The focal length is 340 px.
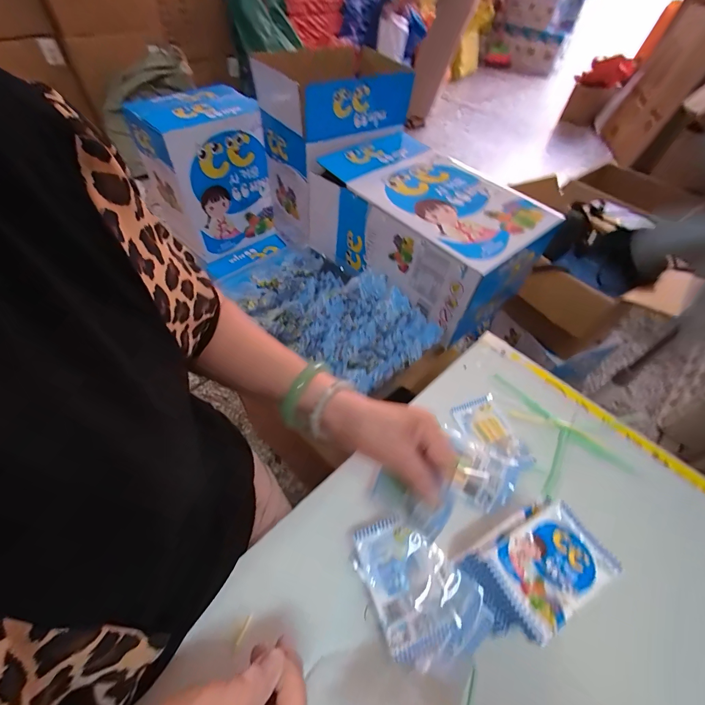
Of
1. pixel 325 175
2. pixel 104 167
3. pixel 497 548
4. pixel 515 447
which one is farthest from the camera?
pixel 325 175

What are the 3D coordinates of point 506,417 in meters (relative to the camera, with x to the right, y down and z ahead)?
(0.214, 0.091, 0.468)

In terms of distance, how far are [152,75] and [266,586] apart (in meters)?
2.75

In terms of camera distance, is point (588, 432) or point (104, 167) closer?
point (104, 167)

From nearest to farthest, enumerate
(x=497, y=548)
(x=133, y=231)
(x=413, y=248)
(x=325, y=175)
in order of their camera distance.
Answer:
1. (x=133, y=231)
2. (x=497, y=548)
3. (x=413, y=248)
4. (x=325, y=175)

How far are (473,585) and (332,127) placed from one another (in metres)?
0.88

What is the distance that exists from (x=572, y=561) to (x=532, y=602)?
0.06 m

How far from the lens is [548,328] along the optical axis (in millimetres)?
1037

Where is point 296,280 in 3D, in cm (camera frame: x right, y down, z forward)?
(-14.0, -17.9, 83.7)

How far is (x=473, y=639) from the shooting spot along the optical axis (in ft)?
0.99

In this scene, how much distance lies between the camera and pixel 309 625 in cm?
32.1

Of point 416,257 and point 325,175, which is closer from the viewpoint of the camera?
point 416,257

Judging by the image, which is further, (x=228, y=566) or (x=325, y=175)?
(x=325, y=175)

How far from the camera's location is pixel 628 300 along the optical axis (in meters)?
0.88

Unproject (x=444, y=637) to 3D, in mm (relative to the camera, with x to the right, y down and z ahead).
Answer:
(82, 254, 301)

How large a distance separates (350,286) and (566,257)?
0.73 metres

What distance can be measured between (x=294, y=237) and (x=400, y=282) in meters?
0.48

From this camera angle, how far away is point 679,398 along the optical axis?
1205mm

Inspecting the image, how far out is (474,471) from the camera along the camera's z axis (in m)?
0.40

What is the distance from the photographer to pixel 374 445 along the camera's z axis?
0.30 metres

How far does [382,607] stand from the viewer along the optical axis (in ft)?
1.02

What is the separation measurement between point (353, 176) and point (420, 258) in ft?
0.90

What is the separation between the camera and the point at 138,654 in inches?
8.71
